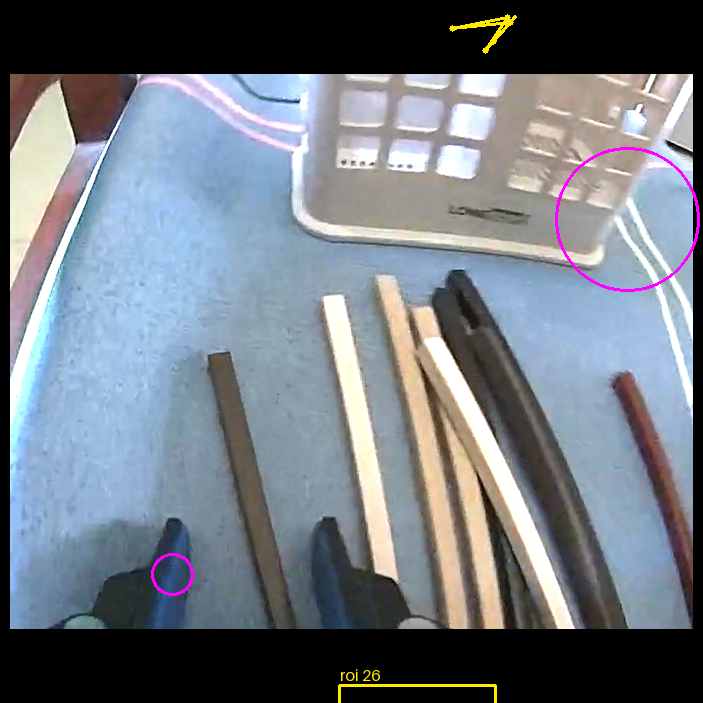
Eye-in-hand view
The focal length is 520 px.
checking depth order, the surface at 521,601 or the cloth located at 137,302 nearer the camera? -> The surface at 521,601 is nearer.
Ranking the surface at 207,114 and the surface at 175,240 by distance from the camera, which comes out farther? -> The surface at 207,114 is the farther one.
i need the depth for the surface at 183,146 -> I'd say 0.175 metres.
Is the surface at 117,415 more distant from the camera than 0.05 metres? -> yes
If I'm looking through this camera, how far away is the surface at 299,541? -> Maybe 0.118 metres.
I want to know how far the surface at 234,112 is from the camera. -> 0.203 metres, roughly.
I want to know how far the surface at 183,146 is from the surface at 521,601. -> Best guess: 0.183 metres.
